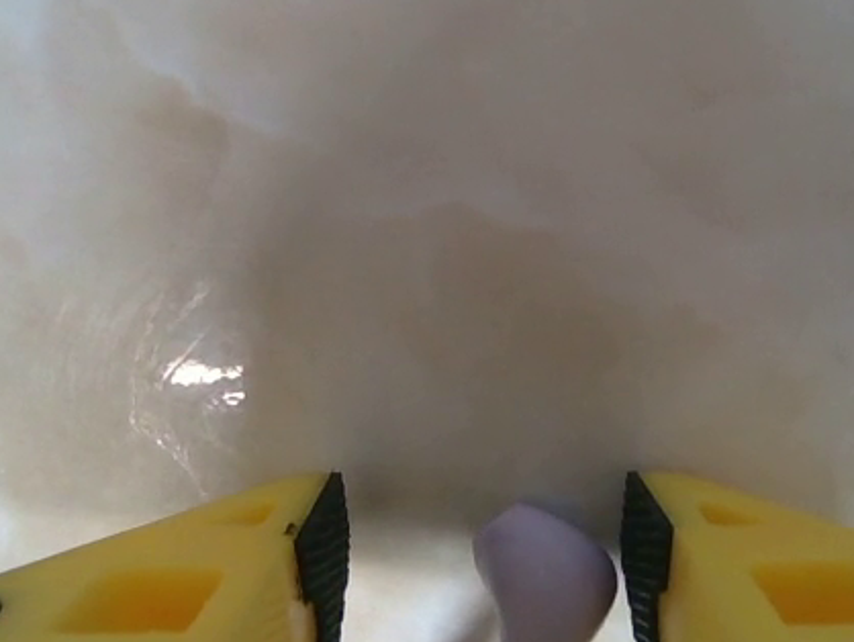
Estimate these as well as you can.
<question>What is the distance that the fingertips are from the lilac earbud @ <552, 579>? Measure in metres.</question>
<answer>0.010</answer>
